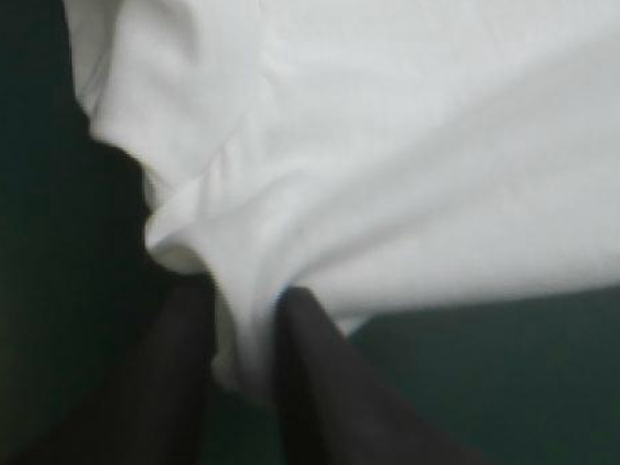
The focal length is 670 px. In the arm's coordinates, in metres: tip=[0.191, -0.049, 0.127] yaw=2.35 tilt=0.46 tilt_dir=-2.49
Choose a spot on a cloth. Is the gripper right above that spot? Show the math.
Cloth: at (386, 85)
Going straight down, the gripper lands at: (233, 302)
Error right in the picture ≈ 0.035 m
Error up in the picture ≈ 0.051 m
Picture right, in the arm's axes = (cos(yaw), sin(yaw)) = (cos(2.35), sin(2.35)) = (-0.703, 0.711)
Picture up, in the arm's axes = (-sin(yaw), cos(yaw)) = (-0.711, -0.703)
Move = error right · picture right + error up · picture up = 0.035 · (-0.703, 0.711) + 0.051 · (-0.711, -0.703) = (-0.061, -0.011) m
Target = tip + move = (0.191, -0.049) + (-0.061, -0.011) = (0.130, -0.060) m
Length of the move = √((-0.061)² + (-0.011)²) = 0.062 m
Lined up (within 0.02 m)? 0.062 ≥ 0.02, so no
